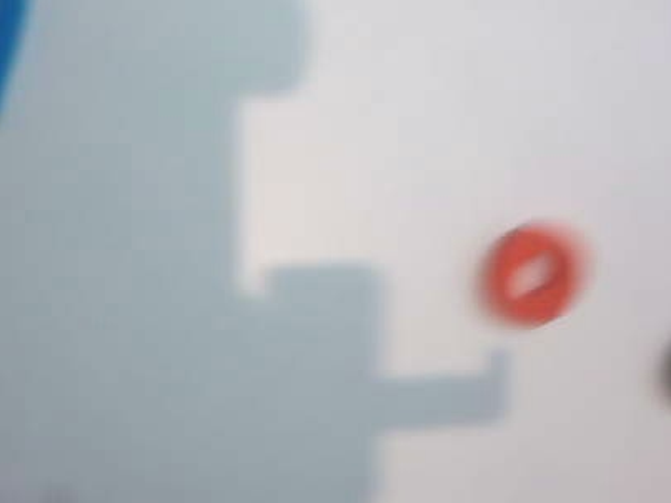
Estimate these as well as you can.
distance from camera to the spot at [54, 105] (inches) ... 7
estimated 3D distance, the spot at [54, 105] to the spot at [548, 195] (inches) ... 5
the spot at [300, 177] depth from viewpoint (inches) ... 7
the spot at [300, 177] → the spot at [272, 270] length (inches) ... 1
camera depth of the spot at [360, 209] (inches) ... 7
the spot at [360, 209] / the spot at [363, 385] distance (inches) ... 2
